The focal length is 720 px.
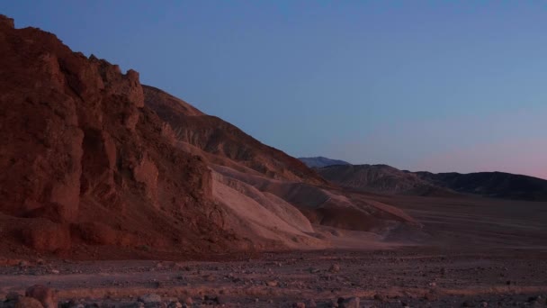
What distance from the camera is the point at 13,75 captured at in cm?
2139

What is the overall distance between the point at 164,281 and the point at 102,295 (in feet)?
7.38

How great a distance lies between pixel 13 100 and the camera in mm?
20484

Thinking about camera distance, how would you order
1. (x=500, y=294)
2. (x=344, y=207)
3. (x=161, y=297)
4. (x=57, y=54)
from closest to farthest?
(x=161, y=297), (x=500, y=294), (x=57, y=54), (x=344, y=207)

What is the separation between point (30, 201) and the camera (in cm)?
1908

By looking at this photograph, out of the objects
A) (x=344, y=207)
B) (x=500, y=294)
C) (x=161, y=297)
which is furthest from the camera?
(x=344, y=207)

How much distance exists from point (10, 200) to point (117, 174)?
5.07m

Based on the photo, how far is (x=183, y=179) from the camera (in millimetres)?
27297

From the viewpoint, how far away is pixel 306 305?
1041 cm

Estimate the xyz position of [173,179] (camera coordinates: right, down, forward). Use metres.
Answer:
(-3.71, 0.95, 26.64)

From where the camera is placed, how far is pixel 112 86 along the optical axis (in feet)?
104

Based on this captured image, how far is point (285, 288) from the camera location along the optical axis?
1262cm

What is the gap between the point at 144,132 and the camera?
28.0 m

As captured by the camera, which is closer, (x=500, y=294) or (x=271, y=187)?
(x=500, y=294)

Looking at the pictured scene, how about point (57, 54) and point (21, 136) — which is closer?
point (21, 136)

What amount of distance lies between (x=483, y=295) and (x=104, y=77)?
2237 centimetres

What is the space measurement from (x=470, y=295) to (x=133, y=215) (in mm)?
12160

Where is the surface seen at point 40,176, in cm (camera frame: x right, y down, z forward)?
(-627, 62, 1936)

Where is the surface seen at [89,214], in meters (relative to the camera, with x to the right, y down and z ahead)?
(-5.28, 1.74, 20.67)

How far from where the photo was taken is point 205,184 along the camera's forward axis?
93.4ft

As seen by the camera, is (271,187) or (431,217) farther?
(431,217)

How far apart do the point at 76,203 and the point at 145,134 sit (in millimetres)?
8244

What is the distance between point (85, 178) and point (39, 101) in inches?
105
